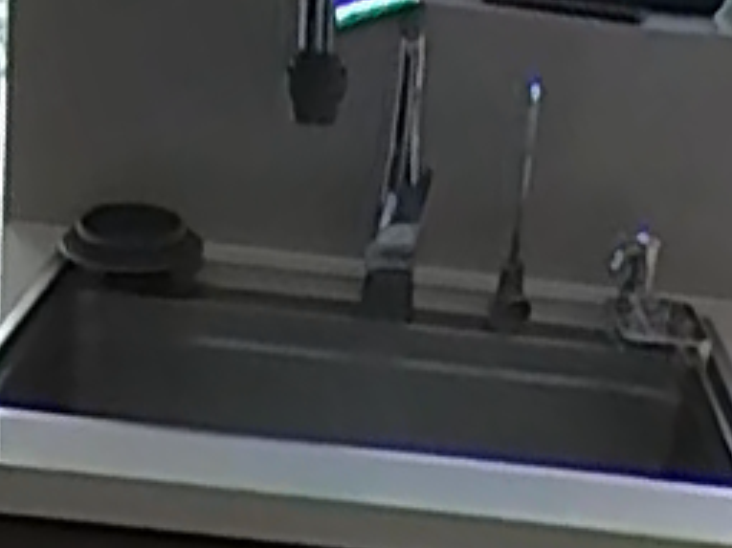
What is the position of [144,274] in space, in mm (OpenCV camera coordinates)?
(-191, 0, 1401)

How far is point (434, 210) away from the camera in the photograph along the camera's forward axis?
1.442 meters

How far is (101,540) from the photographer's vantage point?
3.643 feet

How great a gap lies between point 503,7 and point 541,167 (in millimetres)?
149

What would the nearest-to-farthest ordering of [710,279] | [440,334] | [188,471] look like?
[188,471] < [440,334] < [710,279]

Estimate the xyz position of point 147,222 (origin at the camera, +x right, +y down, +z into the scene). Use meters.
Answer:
(-0.183, -0.043, 1.365)

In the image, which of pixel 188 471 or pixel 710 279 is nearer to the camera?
pixel 188 471

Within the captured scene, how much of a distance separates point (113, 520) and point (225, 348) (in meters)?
0.361

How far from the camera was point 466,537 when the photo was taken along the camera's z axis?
1.145 metres

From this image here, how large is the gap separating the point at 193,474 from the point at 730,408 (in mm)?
535

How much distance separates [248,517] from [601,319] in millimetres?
492

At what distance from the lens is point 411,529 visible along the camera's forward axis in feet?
3.706

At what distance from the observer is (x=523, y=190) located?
4.847 ft

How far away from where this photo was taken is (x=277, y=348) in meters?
1.459

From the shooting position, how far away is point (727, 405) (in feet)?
4.609

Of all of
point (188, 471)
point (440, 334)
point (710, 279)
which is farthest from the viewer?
point (710, 279)

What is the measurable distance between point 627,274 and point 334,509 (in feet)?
1.650

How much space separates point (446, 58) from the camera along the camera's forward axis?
144.3 cm

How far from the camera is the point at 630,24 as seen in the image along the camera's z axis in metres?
1.520

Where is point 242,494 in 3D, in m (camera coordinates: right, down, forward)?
(-0.084, 0.151, 1.099)

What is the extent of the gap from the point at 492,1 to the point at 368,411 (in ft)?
1.276
